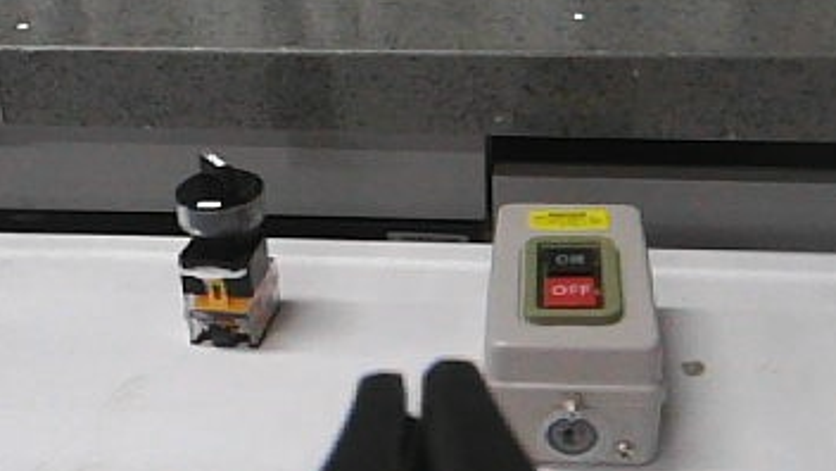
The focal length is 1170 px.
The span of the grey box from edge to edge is 5.6 cm.
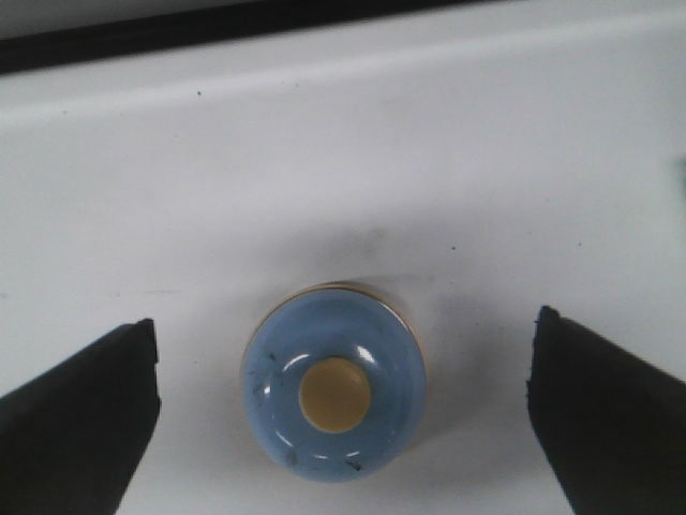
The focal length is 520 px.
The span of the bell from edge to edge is 5.7 cm.
